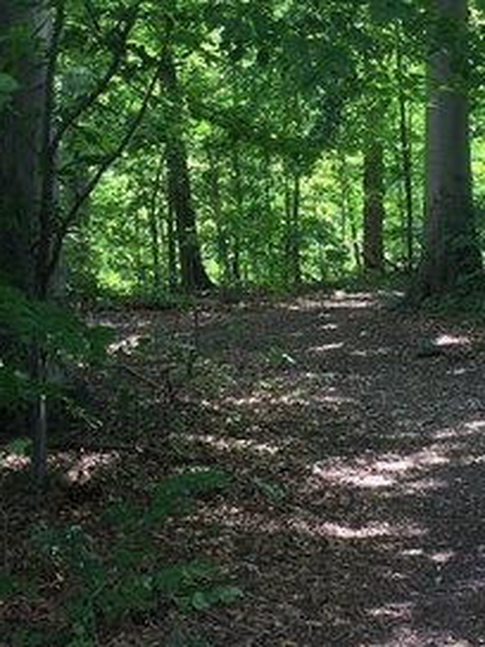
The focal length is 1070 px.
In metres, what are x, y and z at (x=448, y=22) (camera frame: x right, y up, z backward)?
(1.01, 1.47, -5.09)

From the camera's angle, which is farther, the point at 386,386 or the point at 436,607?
the point at 386,386

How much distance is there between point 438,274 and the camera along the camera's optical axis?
13.2m

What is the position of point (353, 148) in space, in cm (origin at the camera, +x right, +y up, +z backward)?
(176, 279, -1691)

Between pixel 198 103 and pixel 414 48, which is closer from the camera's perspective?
pixel 414 48

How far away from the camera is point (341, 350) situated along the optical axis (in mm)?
11278

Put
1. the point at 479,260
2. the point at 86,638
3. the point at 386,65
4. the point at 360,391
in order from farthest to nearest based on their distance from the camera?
1. the point at 479,260
2. the point at 360,391
3. the point at 386,65
4. the point at 86,638

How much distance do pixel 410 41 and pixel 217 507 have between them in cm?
277

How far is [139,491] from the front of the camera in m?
6.22

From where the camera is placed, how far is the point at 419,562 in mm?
5396

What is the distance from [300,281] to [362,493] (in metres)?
13.4

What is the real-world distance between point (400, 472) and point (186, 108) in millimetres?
2669

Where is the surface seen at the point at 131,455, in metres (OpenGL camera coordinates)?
(-0.66, -0.79, -6.74)

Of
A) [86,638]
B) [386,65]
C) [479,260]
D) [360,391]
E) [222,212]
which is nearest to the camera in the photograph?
[86,638]

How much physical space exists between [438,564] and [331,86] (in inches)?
95.7

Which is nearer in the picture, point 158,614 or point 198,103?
point 158,614

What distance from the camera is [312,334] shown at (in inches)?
489

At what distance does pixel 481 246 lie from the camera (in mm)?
12916

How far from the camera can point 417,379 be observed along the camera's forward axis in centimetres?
971

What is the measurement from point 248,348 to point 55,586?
6.57 m

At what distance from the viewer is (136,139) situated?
20.7ft

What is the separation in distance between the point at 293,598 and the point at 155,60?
2.57m

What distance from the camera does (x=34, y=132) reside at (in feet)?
19.2
